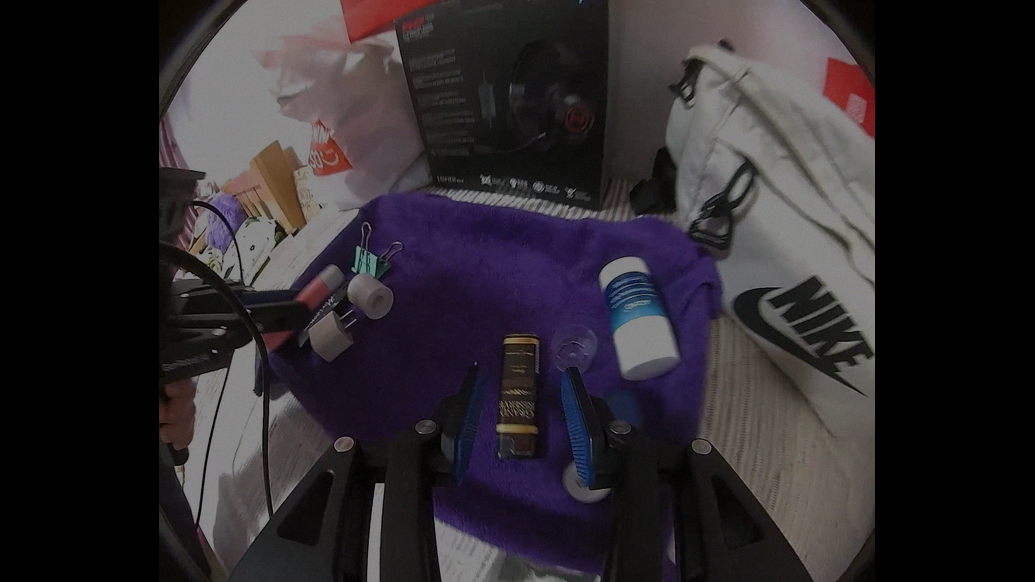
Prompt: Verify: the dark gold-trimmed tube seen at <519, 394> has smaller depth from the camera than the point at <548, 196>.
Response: yes

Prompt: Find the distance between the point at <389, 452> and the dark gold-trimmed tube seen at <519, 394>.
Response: 3.8 in

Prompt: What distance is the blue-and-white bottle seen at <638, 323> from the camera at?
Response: 5.7 in

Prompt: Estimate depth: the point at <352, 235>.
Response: 9.6 in

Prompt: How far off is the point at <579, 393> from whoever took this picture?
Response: 3.7 in

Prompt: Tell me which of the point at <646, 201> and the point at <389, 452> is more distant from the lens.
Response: the point at <646, 201>

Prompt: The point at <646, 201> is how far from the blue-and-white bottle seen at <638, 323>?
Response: 7.0 in

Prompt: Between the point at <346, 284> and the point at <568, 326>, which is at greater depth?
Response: the point at <346, 284>

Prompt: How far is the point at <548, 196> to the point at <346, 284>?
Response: 8.8 in

